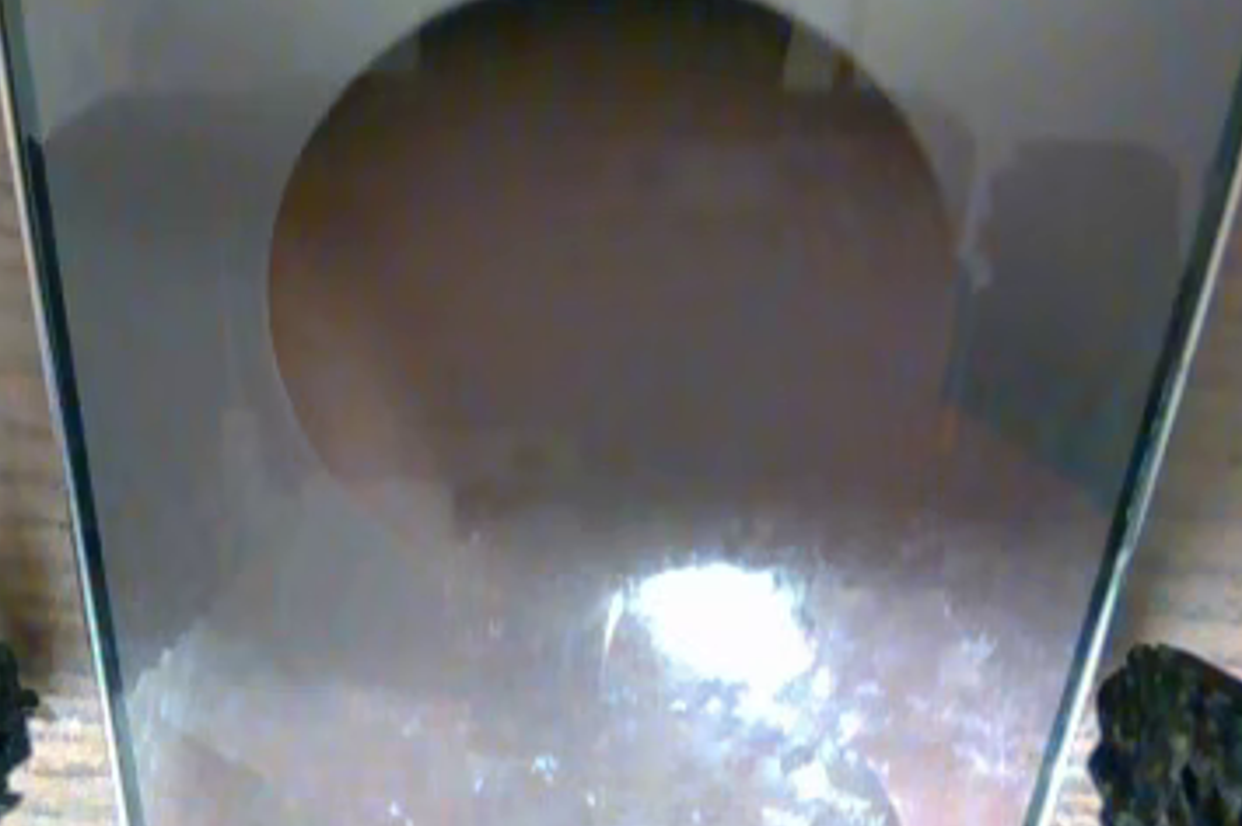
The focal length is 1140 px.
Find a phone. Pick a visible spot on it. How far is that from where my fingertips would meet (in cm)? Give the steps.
Where the fingertips would meet: at (550, 712), depth: about 9.5 cm
Phone: at (634, 43), depth: about 7.7 cm
Ahead = object depth - fingertip depth = 7.7 - 9.5 = -1.8 cm
Right of the fingertips: about 0.6 cm
Down from the fingertips: about -5.2 cm
Distance = sqrt(ahead^2 + right^2 + down^2) = sqrt((-1.8)^2 + 0.6^2 + (-5.2)^2) = 5.5 cm
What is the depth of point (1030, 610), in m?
0.096
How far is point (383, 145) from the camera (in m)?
0.079
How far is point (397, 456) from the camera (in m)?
0.089
